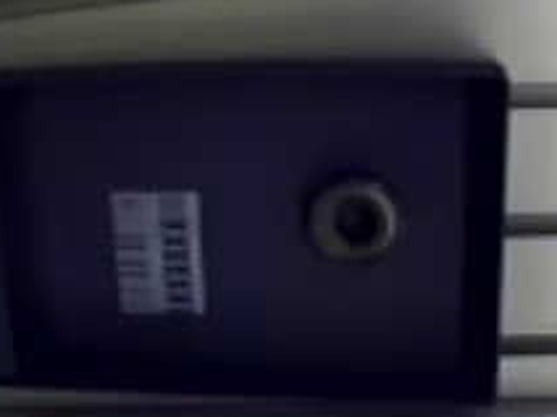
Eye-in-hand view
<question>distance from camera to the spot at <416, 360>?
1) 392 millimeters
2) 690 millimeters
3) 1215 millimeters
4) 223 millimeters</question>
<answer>1)</answer>
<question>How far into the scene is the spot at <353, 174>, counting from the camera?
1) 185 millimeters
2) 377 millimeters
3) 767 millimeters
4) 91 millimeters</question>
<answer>2)</answer>
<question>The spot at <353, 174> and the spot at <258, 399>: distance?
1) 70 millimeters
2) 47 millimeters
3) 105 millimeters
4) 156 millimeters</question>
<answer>3)</answer>
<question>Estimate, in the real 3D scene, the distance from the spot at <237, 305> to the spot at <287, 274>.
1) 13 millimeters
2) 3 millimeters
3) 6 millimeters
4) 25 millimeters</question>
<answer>4)</answer>
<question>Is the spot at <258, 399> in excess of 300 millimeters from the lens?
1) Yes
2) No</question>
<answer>1)</answer>
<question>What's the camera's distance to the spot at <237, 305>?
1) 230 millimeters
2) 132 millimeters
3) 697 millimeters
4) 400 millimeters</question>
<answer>4)</answer>
